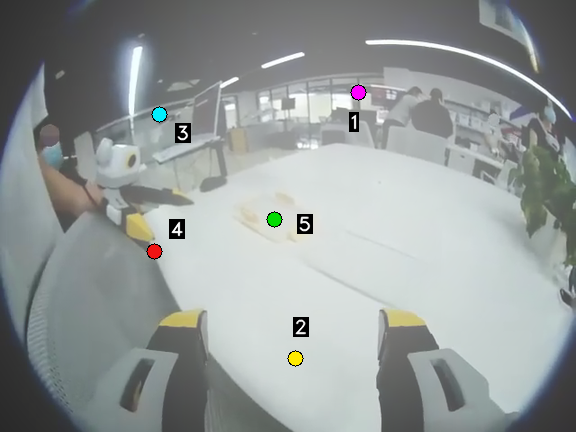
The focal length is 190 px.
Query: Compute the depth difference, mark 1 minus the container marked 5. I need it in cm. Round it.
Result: Roughly 365 centimetres.
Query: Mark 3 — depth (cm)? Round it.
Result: I'd estimate 382 centimetres.
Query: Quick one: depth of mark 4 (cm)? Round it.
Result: Depth: 32 centimetres.
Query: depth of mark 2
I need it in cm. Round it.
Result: Approximately 16 centimetres.
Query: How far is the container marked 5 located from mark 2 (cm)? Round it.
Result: Looks like 28 centimetres.
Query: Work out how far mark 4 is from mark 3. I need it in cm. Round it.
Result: approx 582 centimetres
